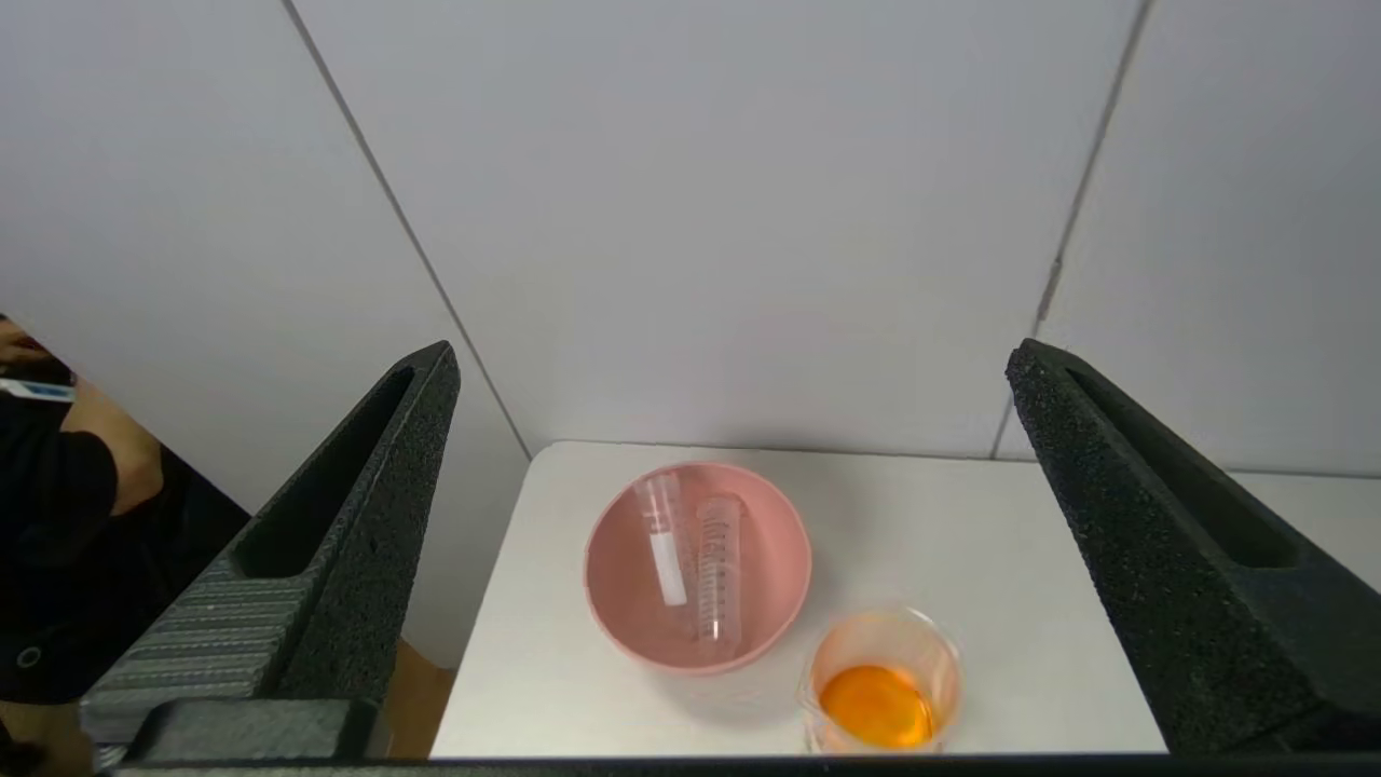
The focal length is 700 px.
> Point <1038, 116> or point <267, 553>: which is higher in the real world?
Point <267, 553>.
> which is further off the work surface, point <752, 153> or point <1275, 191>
Point <752, 153>.
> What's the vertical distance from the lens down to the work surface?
50.3 cm.
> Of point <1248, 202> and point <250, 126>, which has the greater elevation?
Point <250, 126>.
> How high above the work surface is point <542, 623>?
0.0 cm.
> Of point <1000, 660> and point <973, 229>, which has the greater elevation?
Point <973, 229>.
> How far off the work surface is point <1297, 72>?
30.7 cm.
